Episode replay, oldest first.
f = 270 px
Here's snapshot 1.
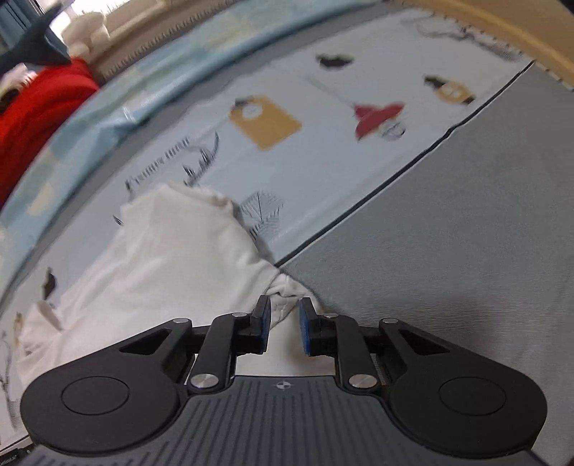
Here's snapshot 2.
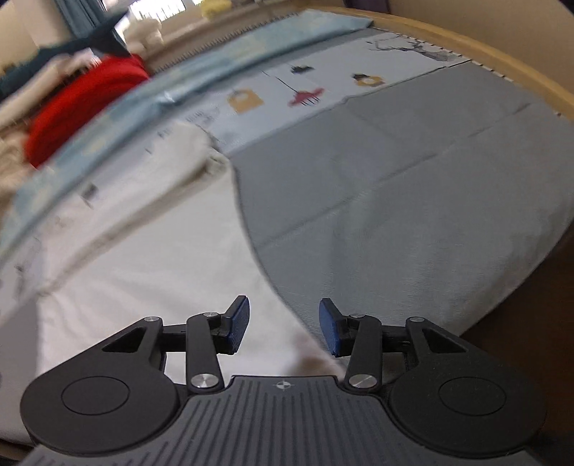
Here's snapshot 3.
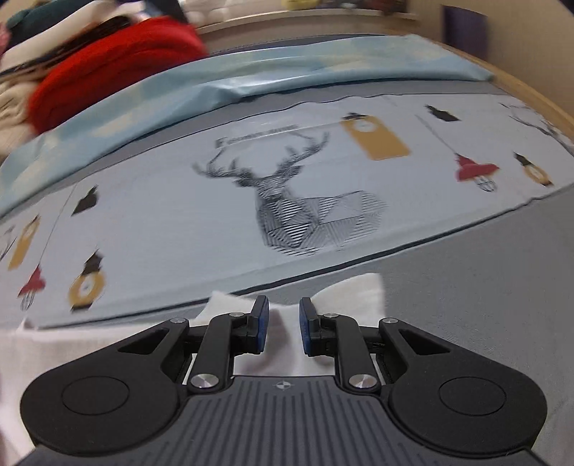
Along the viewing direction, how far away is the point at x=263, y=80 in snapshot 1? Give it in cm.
37.5
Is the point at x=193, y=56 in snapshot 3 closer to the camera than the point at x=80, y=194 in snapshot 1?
no
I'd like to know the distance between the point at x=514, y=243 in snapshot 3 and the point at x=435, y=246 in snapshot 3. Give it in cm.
9.7
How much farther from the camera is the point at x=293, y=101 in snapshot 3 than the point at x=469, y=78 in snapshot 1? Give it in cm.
16.6
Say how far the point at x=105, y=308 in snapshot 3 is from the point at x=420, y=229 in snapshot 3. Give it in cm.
30.9
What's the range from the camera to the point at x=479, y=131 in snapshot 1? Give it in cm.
23.1
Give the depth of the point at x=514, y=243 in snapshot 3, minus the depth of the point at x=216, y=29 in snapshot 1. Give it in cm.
-32.2
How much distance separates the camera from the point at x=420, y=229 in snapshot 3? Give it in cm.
22.5
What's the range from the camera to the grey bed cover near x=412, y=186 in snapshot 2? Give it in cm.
27.6
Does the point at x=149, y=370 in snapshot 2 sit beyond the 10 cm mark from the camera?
no
